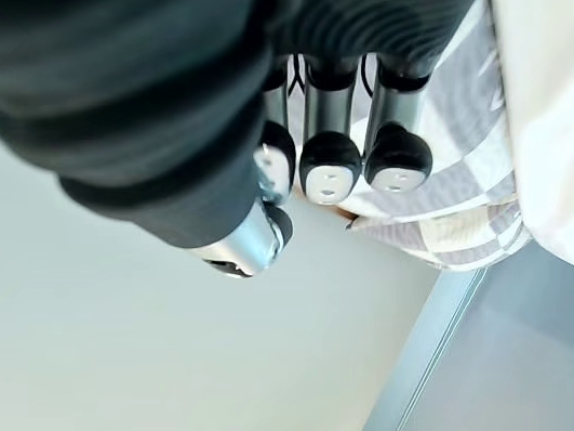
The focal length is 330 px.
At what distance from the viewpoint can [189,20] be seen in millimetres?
46

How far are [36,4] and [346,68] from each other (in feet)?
0.327

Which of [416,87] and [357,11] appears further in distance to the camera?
[416,87]

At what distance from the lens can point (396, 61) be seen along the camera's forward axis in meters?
0.102

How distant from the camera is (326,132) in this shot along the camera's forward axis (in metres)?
0.131

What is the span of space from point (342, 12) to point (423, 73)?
0.175ft

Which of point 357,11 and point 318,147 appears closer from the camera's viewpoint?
point 357,11

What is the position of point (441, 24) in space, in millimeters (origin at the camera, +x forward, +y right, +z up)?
(74, 34, 42)

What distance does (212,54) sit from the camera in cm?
5.1

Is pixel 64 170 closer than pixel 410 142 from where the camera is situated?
Yes

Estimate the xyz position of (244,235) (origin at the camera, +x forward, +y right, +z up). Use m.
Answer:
(0.091, -0.012, -0.006)

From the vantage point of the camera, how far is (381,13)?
2.69 inches

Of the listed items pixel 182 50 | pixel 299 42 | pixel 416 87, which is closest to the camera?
pixel 182 50

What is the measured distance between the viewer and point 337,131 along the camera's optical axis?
0.434 ft

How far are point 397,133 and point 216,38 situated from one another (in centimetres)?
8.7

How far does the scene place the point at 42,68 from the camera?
44 mm

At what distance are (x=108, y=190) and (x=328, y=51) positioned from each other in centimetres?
5.5

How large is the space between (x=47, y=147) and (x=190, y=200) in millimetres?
23

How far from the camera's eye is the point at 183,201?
0.064 meters

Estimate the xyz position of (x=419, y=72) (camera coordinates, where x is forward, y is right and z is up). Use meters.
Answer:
(0.106, 0.042, 0.045)

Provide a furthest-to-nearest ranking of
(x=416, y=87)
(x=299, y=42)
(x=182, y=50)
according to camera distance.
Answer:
1. (x=416, y=87)
2. (x=299, y=42)
3. (x=182, y=50)

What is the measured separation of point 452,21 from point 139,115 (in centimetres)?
6.8

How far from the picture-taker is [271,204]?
4.66 inches
